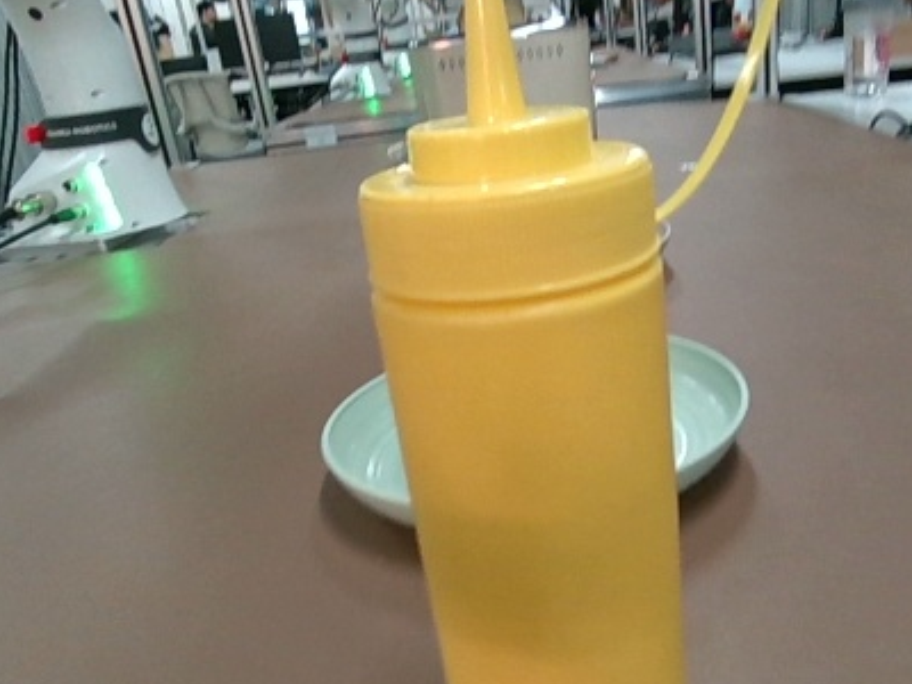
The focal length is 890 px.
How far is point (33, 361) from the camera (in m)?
0.655
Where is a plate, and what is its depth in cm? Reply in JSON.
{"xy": [359, 448], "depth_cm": 41.9}
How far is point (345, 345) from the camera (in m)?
0.609
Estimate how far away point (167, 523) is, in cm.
40.2
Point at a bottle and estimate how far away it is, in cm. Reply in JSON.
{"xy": [511, 235], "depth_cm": 15.4}
